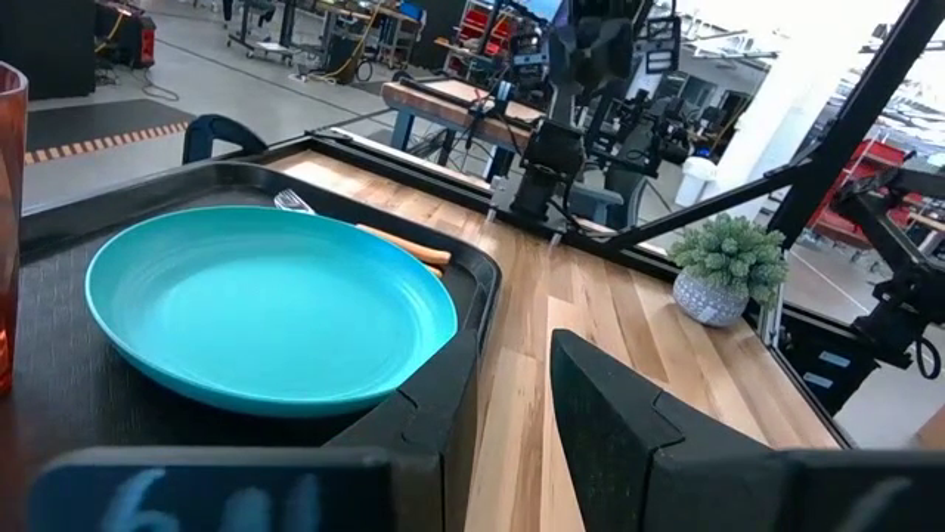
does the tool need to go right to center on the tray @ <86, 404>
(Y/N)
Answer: N
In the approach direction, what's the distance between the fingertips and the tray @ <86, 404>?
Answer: 121 millimeters ahead.
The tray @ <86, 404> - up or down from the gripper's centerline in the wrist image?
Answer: That's a move down.
